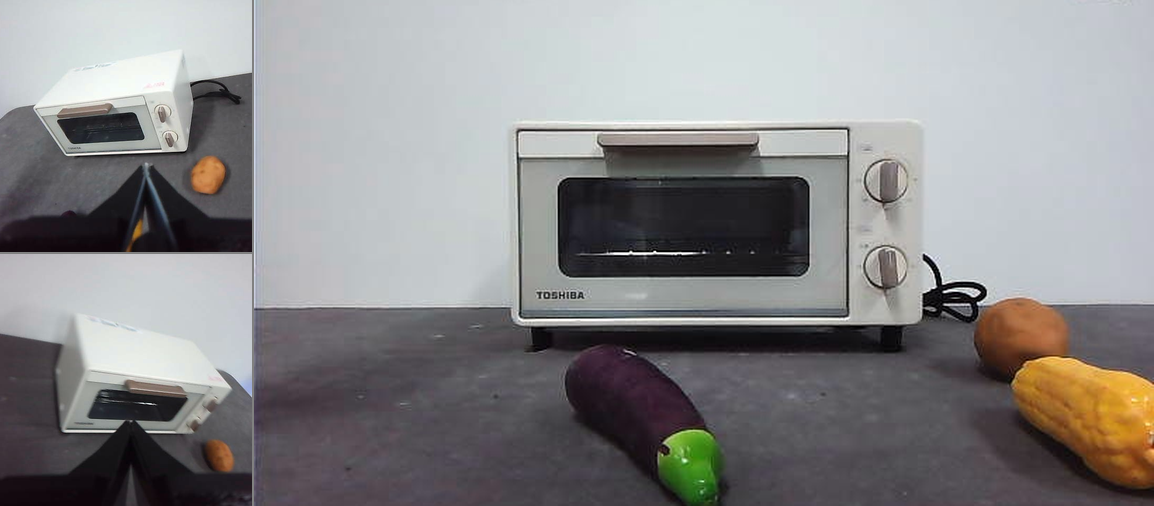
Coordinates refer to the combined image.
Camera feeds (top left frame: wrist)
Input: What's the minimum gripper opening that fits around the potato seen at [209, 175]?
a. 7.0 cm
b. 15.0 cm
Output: a
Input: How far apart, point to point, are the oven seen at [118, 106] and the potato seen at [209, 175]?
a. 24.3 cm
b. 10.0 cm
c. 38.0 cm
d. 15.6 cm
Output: a
